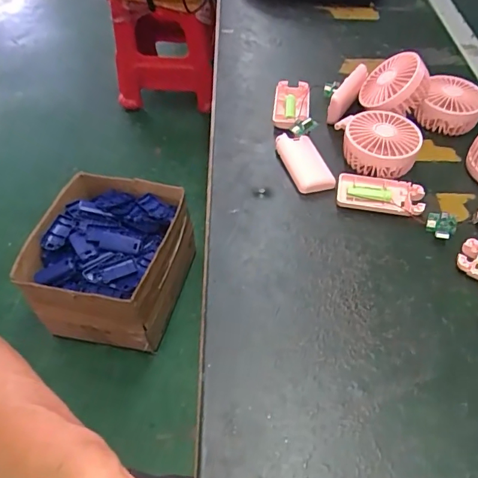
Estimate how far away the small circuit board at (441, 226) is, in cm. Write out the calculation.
Edges: (425, 225), (457, 225)
True span: about 3.3 cm
Span in the image = 457 - 425 = 32 px
Focal length: about 450 px
Depth = focal length * true span / span in the image = 450 * 3.3 / 32 = 46.4 cm
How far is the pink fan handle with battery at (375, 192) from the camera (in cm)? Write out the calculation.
Edges: (337, 191), (425, 204)
True span: about 9.8 cm
Span in the image = sqrt((425 - 337)^2 + (204 - 191)^2) = 89 px
Depth = focal length * true span / span in the image = 450 * 9.8 / 89 = 49.6 cm
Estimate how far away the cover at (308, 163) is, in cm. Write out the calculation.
Edges: (284, 132), (317, 192)
True span: about 7.8 cm
Span in the image = sqrt((317 - 284)^2 + (192 - 132)^2) = 68 px
Depth = focal length * true span / span in the image = 450 * 7.8 / 68 = 51.6 cm
